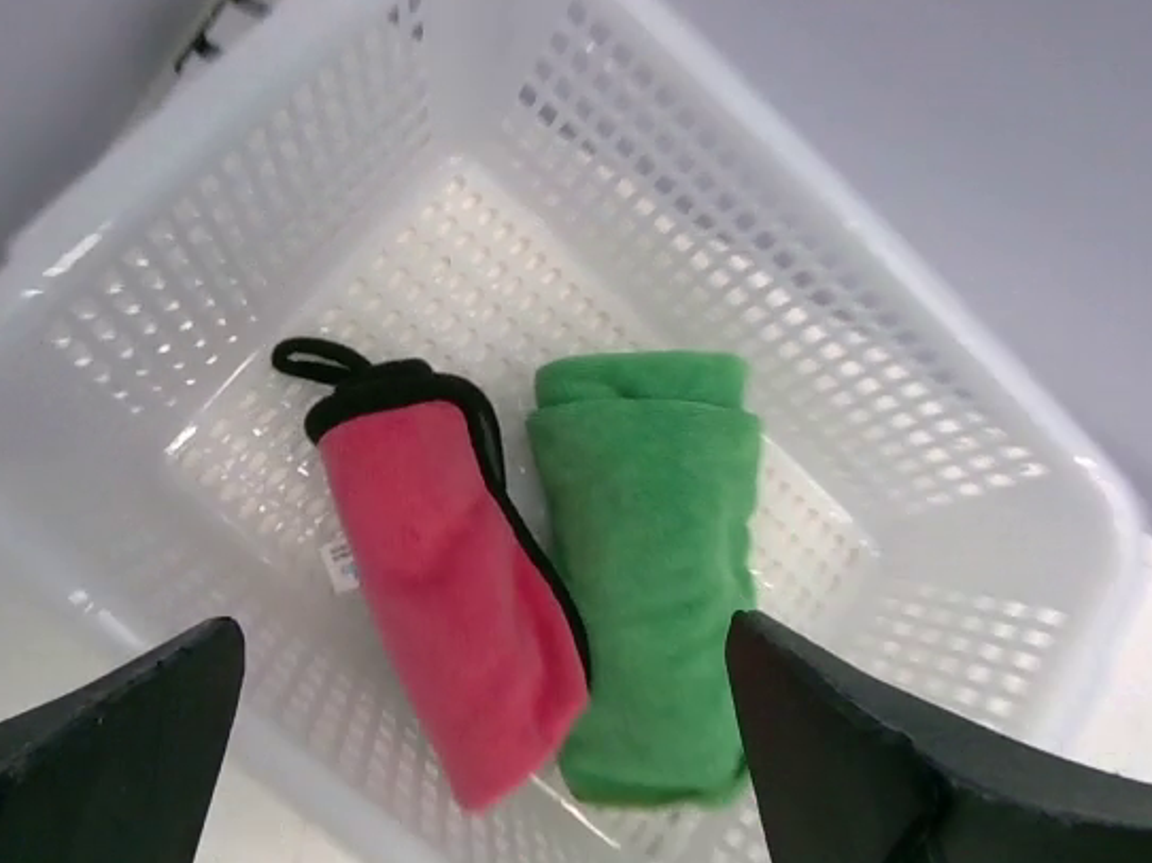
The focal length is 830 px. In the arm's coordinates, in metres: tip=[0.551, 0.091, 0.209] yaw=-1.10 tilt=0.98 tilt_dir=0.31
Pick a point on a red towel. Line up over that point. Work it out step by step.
Red towel: at (468, 602)
Going straight down, the gripper lands at: (410, 606)
Gap right in the picture ≈ 0.017 m
Gap up in the picture ≈ 0.001 m
Picture right, in the arm's axes = (cos(yaw), sin(yaw)) = (cos(-1.10), sin(-1.10)) = (0.454, -0.891)
Picture up, in the arm's axes = (-sin(yaw), cos(yaw)) = (0.891, 0.454)
Move = gap right × picture right + gap up × picture up = 0.017 × (0.454, -0.891) + 0.001 × (0.891, 0.454) = (0.009, -0.015) m
Goal = tip + move = (0.551, 0.091) + (0.009, -0.015) = (0.560, 0.076) m
Length of the move = √(0.009² + (-0.015)²) = 0.017 m
Lined up before moving (within 0.02 m)? 0.017 < 0.02, so yes
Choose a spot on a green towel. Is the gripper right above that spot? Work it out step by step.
Green towel: at (642, 436)
Going straight down, the gripper lands at: (410, 606)
Gap right in the picture ≈ 0.073 m
Gap up in the picture ≈ 0.055 m
Picture right, in the arm's axes = (cos(yaw), sin(yaw)) = (cos(-1.10), sin(-1.10)) = (0.454, -0.891)
Picture up, in the arm's axes = (-sin(yaw), cos(yaw)) = (0.891, 0.454)
Move = gap right × picture right + gap up × picture up = 0.073 × (0.454, -0.891) + 0.055 × (0.891, 0.454) = (0.082, -0.040) m
Goal = tip + move = (0.551, 0.091) + (0.082, -0.040) = (0.633, 0.051) m
Length of the move = √(0.082² + (-0.040)²) = 0.091 m
Lined up (within 0.02 m)? 0.091 ≥ 0.02, so no
